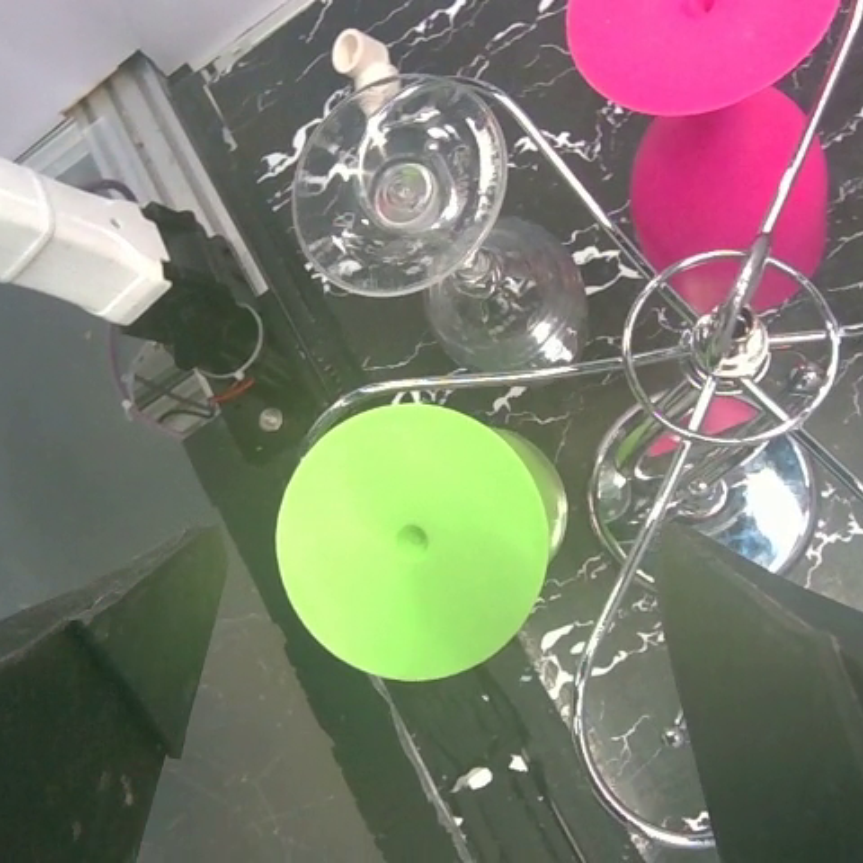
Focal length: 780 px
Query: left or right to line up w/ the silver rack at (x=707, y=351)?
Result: right
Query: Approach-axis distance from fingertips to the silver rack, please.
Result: approx. 7 centimeters
